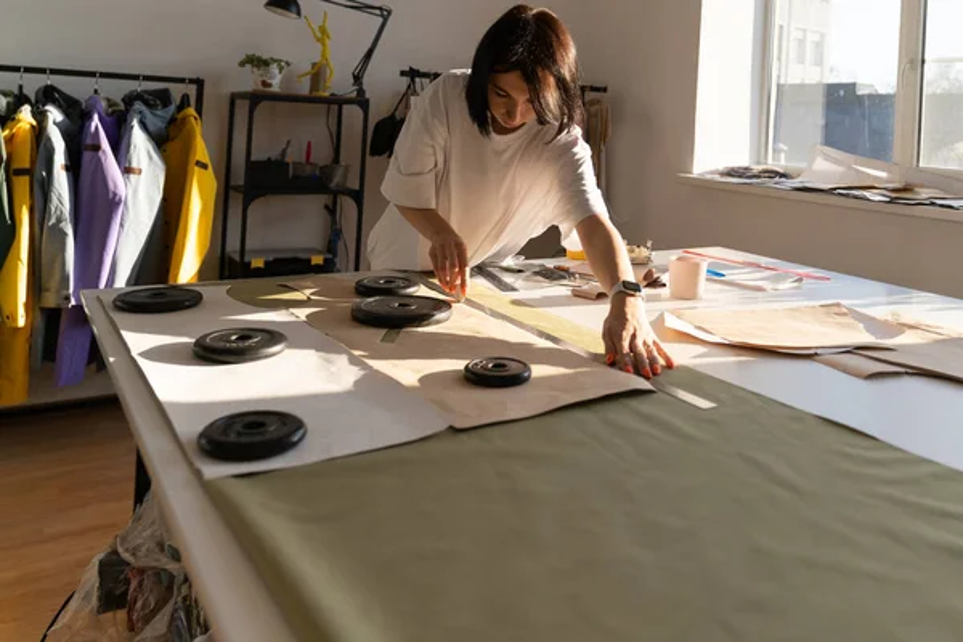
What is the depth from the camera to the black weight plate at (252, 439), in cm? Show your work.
Edges: (197, 442), (307, 430)
Physical span parallel to the image plane ≈ 11.4 cm
Apparent span = √((307 - 197)² + (442 - 430)²) = 111 px
Focal length ≈ 850 px
Distance from the camera = focal length · physical span / apparent span = 850 · 11.4 / 111 = 87.3 cm
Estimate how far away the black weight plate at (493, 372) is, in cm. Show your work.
Edges: (463, 372), (532, 372)
Physical span parallel to the image plane ≈ 8.9 cm
Apparent span = 532 - 463 = 69 px
Distance from the camera = focal length · physical span / apparent span = 850 · 8.9 / 69 = 109.6 cm
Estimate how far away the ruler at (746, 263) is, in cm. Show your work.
Edges: (681, 251), (830, 279)
Physical span parallel to the image plane ≈ 37.1 cm
Apparent span = √((830 - 681)² + (279 - 251)²) = 152 px
Distance from the camera = focal length · physical span / apparent span = 850 · 37.1 / 152 = 207.5 cm
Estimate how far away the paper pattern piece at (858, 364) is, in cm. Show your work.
Edges: (813, 357), (915, 372)
Physical span parallel to the image plane ≈ 15.3 cm
Apparent span = √((915 - 813)² + (372 - 357)²) = 103 px
Distance from the camera = focal length · physical span / apparent span = 850 · 15.3 / 103 = 126.3 cm
